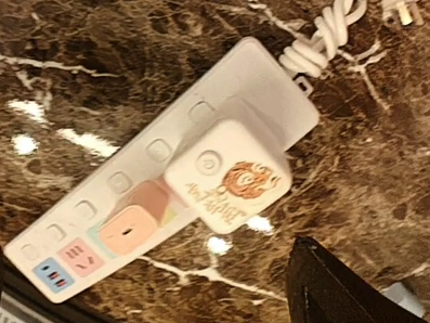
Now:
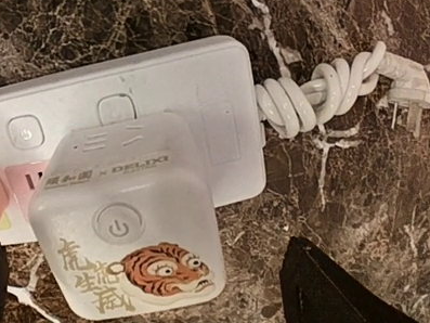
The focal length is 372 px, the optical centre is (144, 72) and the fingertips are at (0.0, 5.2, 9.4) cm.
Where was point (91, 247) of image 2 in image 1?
[203, 182]
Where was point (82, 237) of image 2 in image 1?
[196, 178]
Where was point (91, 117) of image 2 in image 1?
[189, 123]
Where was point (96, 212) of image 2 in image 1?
[196, 161]
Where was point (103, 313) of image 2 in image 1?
[230, 224]
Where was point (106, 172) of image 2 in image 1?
[195, 140]
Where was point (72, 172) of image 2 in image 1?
[181, 151]
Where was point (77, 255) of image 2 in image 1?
[198, 190]
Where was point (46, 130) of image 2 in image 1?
[169, 143]
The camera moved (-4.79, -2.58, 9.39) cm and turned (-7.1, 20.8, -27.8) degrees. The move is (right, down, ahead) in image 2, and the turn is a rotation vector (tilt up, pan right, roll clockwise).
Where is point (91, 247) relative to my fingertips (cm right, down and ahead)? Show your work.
Match in image 1: (203, 182)
Lens distortion: noticeable, but triangulation still works here
Without the rotation = (203, 182) rotated by (7.1, -20.8, 27.8) degrees = (24, 119)
Disparity in y = 119 - 247 = -128 px
Pixels from centre = 119 - 72 = 47 px
Depth = (focal length * move down - pixels from centre * move ahead) / disparity = (372 * (-2.58) - 47 * 9.39) / (-128) = (-959.76 - 441.33) / (-128) = -1401.09 / (-128) = 10.9 cm
Right of the camera ~ -1.7 cm
Down from the camera ~ 5.6 cm
From the fingertips = (right, down, depth) - fingertips = (-1.7, 5.6, 10.9) - (0.0, 5.2, 9.4) = (-1.7, 0.4, 1.5) cm
Between the fingers? maybe
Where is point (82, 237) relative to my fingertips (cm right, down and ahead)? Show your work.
Match in image 1: (196, 178)
Lens distortion: noticeable, but triangulation still works here
Without the rotation = (196, 178) rotated by (7.1, -20.8, 27.8) degrees = (19, 113)
Disparity in y = 113 - 237 = -124 px
Pixels from centre = 113 - 72 = 41 px
Depth = (focal length * move down - pixels from centre * move ahead) / disparity = (372 * (-2.58) - 41 * 9.39) / (-124) = (-959.76 - 384.99) / (-124) = -1344.75 / (-124) = 10.8 cm
Right of the camera ~ -1.9 cm
Down from the camera ~ 5.2 cm
From the fingertips = (right, down, depth) - fingertips = (-1.9, 5.2, 10.8) - (0.0, 5.2, 9.4) = (-1.9, 0.0, 1.4) cm
Between the fingers? maybe
